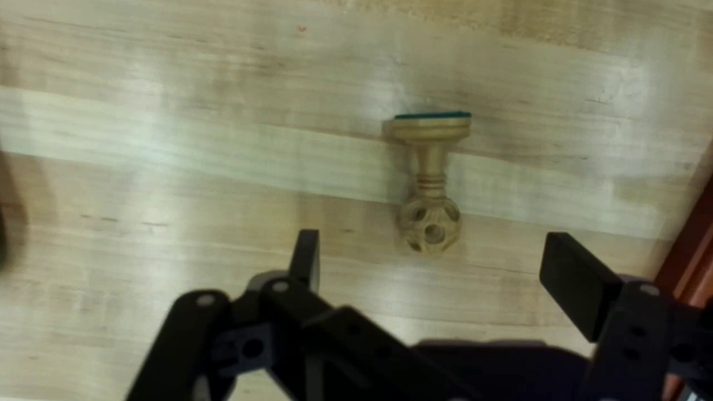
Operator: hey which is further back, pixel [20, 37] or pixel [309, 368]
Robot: pixel [20, 37]
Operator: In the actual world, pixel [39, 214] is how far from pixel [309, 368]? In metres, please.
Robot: 0.143
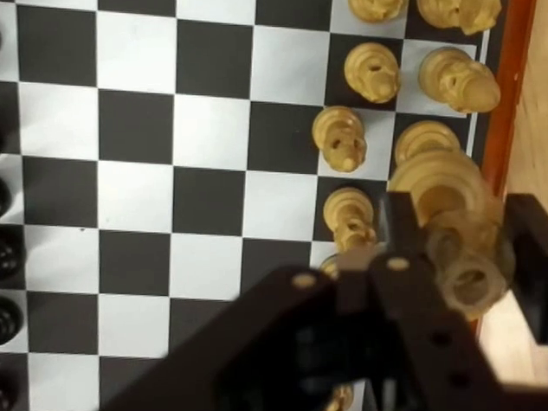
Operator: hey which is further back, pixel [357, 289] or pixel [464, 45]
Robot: pixel [464, 45]
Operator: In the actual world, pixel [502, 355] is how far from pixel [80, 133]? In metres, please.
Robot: 0.297
